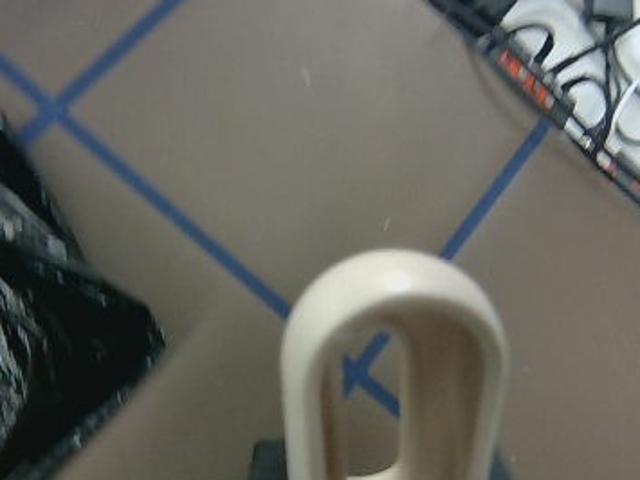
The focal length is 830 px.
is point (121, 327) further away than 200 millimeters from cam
Yes.
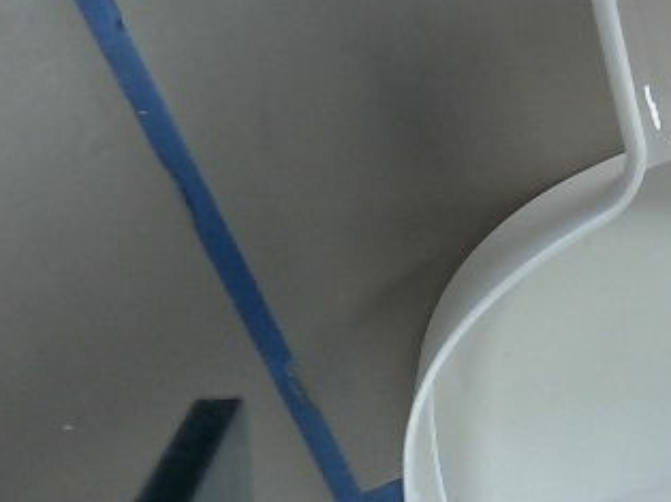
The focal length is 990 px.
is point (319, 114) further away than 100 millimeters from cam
Yes.
